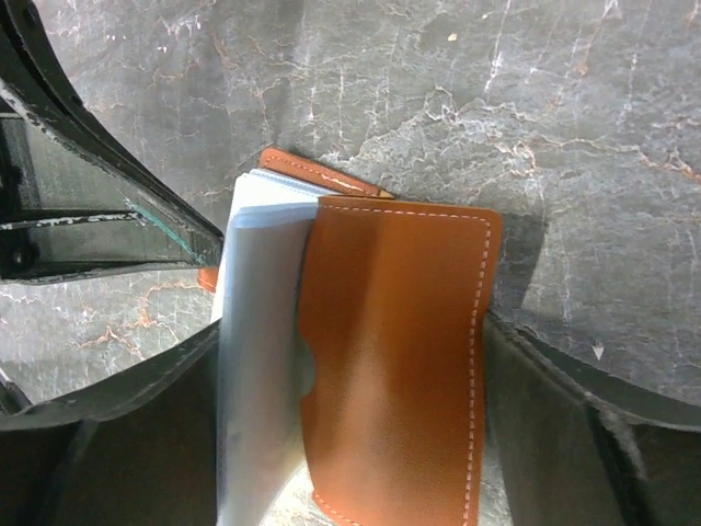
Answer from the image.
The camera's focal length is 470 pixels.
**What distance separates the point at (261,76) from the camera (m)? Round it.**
Roughly 0.21 m

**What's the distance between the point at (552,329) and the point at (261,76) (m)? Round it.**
Roughly 0.16 m

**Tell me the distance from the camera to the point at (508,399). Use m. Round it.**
Roughly 0.11 m

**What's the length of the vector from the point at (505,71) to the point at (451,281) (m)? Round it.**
Roughly 0.07 m

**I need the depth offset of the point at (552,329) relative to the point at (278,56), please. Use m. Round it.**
Roughly -0.07 m

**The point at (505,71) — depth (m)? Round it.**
Roughly 0.14 m

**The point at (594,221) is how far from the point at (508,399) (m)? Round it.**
Roughly 0.06 m

